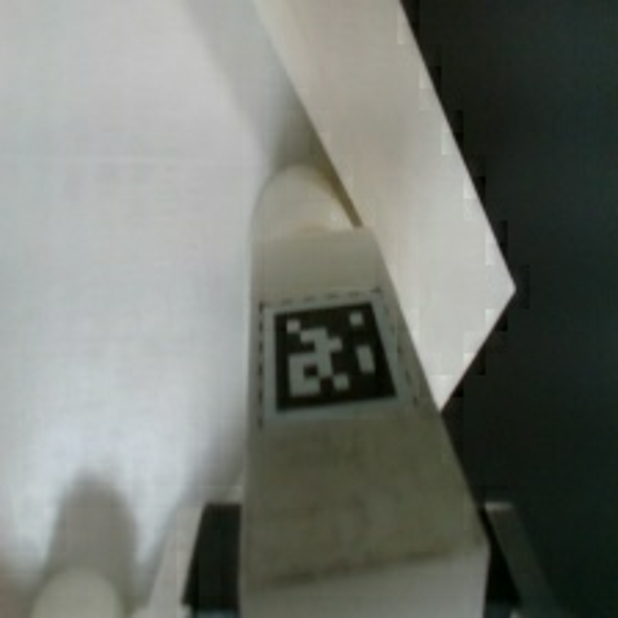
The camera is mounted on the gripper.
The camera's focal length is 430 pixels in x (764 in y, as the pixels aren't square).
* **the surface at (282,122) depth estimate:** 5.4 inches
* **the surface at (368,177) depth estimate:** 4.6 inches
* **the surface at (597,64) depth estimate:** 6.0 inches
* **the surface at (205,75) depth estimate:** 5.1 inches
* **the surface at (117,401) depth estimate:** 5.8 inches
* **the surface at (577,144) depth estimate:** 6.2 inches
